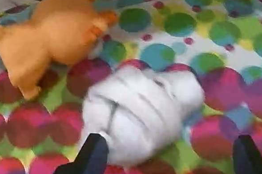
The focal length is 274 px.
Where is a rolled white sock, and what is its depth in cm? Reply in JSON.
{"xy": [141, 109], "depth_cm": 13.2}
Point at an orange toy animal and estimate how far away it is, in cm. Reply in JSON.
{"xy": [49, 38], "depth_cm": 15.2}
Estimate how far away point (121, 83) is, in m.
0.140
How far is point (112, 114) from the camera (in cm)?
13.3
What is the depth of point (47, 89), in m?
0.175
